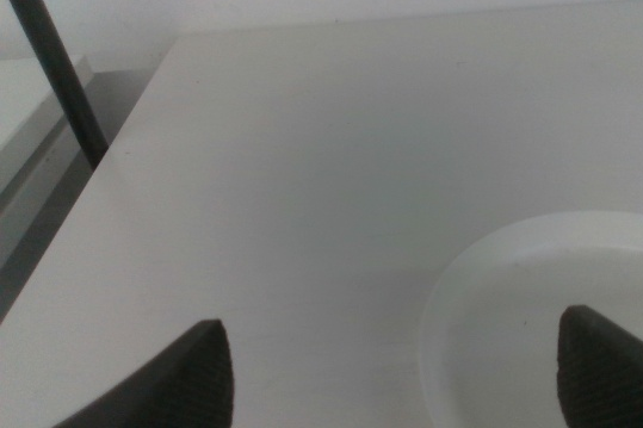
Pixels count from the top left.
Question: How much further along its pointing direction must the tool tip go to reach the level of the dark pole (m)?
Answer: The approach-axis offset between the TCP and the dark pole is 0.294 meters.

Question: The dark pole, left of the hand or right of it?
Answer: To line up with the dark pole, the gripper must shift left.

